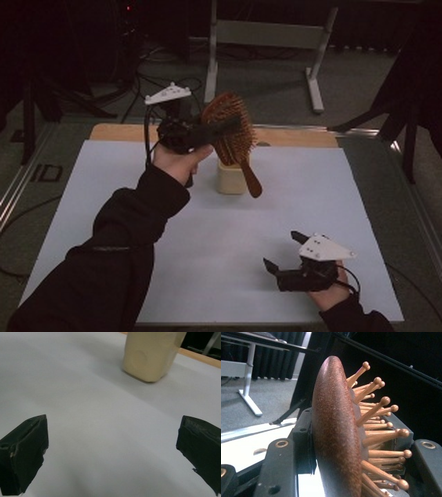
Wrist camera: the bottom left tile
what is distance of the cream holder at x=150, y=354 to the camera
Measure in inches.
10.0 inches
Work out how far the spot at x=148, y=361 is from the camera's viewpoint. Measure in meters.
0.263 meters
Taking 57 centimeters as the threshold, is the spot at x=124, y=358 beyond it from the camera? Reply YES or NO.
NO
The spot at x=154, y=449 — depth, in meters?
0.198 meters
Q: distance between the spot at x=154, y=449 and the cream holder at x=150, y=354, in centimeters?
15.5 centimeters
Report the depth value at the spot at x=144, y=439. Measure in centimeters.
20.6 centimeters
